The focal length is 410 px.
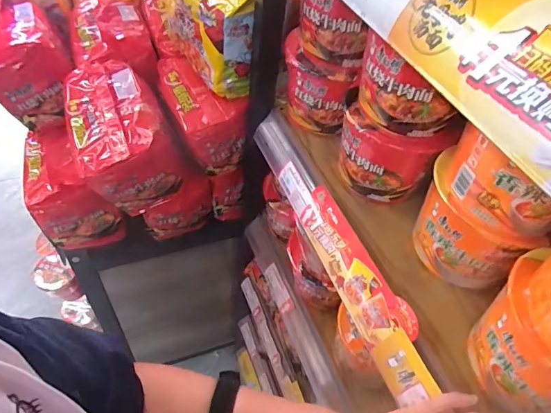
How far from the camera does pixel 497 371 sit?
353 millimetres

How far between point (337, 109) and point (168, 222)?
373 millimetres

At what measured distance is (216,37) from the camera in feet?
1.88

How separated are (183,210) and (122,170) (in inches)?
7.03

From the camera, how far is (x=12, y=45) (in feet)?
2.04

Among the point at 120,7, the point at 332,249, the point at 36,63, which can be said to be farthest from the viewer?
the point at 120,7

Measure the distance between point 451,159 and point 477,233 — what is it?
7.2 centimetres

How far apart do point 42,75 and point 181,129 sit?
0.25m

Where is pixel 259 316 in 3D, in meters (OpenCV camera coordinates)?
(-0.037, 0.250, 0.936)

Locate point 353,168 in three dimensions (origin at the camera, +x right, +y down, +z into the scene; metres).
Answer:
(0.092, -0.046, 0.495)

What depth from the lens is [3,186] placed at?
1814 mm

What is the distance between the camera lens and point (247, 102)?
2.092 feet

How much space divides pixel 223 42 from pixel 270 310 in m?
0.56

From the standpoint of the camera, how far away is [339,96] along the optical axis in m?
0.52

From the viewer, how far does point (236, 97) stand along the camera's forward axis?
2.115 feet

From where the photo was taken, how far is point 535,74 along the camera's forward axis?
0.699ft

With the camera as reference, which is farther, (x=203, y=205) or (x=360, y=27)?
(x=203, y=205)

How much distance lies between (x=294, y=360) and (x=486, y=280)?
0.50m

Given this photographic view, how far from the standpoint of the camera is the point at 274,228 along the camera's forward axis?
0.75 m

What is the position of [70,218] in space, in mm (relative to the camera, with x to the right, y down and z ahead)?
(-341, 20, 672)

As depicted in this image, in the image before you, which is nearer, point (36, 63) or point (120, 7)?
point (36, 63)

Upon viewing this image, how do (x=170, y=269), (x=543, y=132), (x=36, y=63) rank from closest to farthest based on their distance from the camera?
(x=543, y=132) → (x=36, y=63) → (x=170, y=269)

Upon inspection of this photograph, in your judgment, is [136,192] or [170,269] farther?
[170,269]
